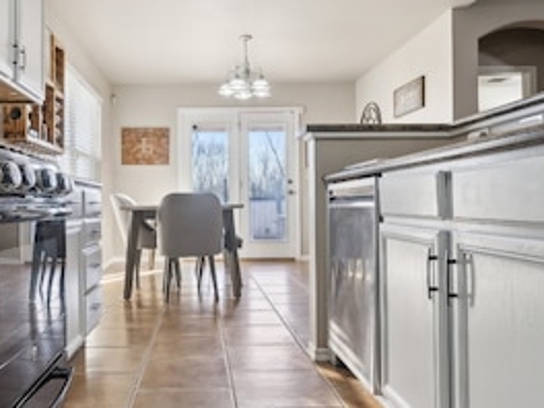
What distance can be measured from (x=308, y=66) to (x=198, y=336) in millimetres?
4659

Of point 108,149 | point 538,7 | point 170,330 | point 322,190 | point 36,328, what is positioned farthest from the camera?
point 108,149

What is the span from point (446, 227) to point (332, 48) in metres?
5.06

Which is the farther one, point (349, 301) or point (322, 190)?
point (322, 190)

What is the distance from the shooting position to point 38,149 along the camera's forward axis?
363cm

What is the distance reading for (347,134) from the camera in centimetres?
269

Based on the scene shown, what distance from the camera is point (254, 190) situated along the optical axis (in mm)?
7754

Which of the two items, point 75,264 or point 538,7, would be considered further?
point 538,7

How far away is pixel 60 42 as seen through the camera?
454cm

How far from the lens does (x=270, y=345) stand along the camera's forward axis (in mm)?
2922

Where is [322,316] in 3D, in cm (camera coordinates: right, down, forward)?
(22, 54, 268)

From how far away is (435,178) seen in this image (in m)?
1.41

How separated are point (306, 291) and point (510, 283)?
12.4 ft

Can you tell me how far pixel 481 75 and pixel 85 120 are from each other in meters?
4.26

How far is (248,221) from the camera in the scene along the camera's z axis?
7755 millimetres

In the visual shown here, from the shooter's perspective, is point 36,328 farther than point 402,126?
No

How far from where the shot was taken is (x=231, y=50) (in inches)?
237

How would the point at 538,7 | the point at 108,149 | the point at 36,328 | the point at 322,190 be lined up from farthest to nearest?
the point at 108,149 > the point at 538,7 > the point at 322,190 > the point at 36,328

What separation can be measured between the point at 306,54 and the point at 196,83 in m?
1.82

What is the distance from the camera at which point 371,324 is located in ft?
6.37

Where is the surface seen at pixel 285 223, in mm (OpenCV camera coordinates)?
(134, 278, 7827)

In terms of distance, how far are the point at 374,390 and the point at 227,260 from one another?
9.36 feet

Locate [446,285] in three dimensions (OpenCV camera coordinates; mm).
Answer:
(400, 193, 1357)
